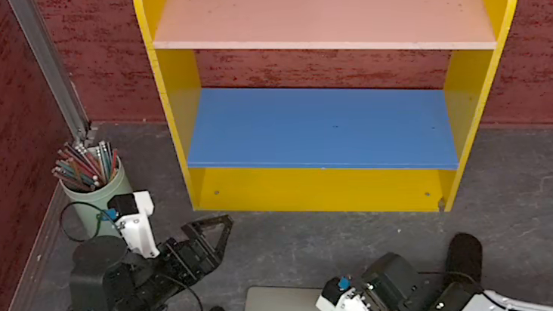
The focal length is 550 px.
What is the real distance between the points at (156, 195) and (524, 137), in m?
0.810
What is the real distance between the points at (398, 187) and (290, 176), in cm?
22.2
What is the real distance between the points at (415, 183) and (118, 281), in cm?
68.7
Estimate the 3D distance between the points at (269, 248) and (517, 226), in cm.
48.7
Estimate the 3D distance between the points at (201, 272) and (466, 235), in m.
0.561
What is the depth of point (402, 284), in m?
0.702
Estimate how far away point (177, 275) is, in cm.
68.5
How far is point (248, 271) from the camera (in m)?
1.005
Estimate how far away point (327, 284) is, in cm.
79.8
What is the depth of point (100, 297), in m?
0.565
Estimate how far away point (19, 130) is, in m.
1.031
